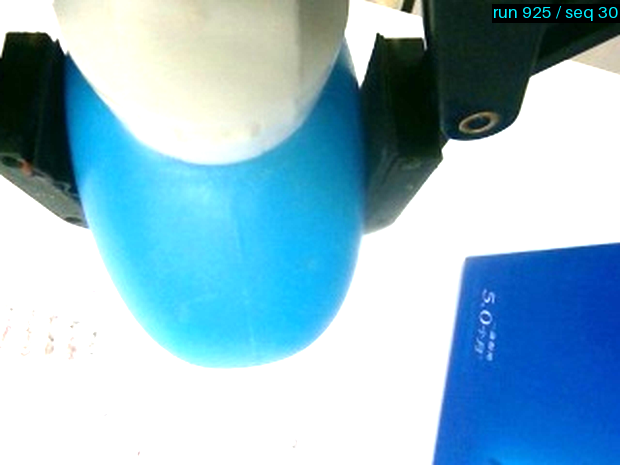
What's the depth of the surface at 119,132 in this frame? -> 7 cm, roughly.
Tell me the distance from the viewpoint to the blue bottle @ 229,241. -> 8 cm.
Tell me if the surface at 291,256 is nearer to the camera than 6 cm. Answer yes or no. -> no
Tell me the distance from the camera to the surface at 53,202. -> About 9 cm.
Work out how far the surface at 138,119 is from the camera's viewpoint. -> Depth: 6 cm.
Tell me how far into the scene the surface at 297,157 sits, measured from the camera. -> Looks like 8 cm.
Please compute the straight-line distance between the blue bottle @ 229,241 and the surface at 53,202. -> ~4 cm
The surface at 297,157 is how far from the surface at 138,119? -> About 3 cm.
